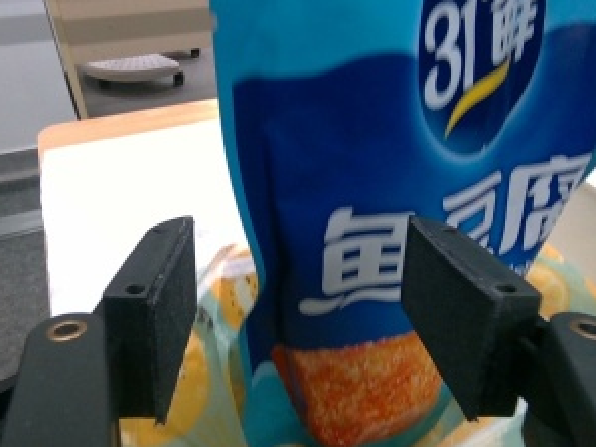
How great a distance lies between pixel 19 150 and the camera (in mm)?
1355

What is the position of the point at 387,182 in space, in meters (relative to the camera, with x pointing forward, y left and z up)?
(0.138, -0.027, 0.013)

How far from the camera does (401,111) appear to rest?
129mm

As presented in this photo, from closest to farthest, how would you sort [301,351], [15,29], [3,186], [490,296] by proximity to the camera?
[490,296], [301,351], [15,29], [3,186]

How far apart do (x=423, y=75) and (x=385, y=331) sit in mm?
92

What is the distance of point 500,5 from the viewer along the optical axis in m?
0.131

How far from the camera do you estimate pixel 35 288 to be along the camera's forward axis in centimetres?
104.0

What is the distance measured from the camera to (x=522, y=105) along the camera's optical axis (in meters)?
0.154

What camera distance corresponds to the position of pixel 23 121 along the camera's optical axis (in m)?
1.312

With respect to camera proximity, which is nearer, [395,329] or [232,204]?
[395,329]

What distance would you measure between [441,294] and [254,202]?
0.058 m

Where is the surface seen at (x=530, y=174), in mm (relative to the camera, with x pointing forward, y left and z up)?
(170, -86, 18)

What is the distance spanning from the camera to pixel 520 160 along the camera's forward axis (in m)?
0.165

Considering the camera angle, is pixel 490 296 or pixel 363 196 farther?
pixel 363 196

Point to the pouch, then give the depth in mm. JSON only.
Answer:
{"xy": [415, 186], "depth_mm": 145}

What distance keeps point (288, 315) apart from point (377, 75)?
0.273 ft

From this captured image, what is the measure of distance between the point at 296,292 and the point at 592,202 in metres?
0.263

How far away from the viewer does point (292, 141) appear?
4.70 inches
